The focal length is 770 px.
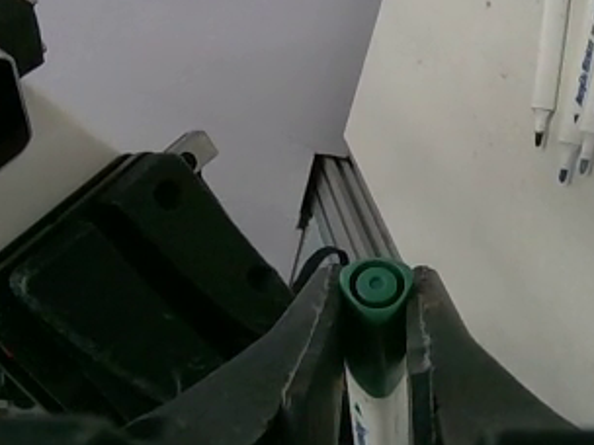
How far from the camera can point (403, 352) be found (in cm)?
13.5

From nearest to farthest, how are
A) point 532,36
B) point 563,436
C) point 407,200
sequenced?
point 563,436
point 532,36
point 407,200

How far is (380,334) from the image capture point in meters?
0.13

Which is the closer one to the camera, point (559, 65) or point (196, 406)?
point (196, 406)

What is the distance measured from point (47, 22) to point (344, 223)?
1.143ft

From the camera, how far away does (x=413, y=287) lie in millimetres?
129

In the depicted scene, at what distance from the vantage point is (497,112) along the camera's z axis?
474mm

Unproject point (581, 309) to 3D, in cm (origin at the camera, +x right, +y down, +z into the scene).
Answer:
(13.8, 4.3, 35.8)

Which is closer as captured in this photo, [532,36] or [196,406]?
[196,406]

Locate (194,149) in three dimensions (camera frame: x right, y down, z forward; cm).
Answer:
(-2.9, -2.1, 23.0)

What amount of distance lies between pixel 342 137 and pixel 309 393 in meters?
0.80

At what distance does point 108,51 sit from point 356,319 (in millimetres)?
721

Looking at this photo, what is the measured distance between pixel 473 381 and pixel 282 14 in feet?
2.46

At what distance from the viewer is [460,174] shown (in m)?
0.52

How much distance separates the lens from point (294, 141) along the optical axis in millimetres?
872

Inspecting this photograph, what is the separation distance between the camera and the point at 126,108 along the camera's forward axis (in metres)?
0.83

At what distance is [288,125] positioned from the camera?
2.826ft

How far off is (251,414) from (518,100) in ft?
1.33

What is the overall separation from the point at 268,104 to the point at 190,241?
25.85 inches

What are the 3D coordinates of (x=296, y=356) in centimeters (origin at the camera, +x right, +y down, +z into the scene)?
(0.0, 1.7, 10.0)

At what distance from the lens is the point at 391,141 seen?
26.31 inches

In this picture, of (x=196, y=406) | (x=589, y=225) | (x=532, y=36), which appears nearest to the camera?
(x=196, y=406)

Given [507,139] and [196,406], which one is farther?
[507,139]
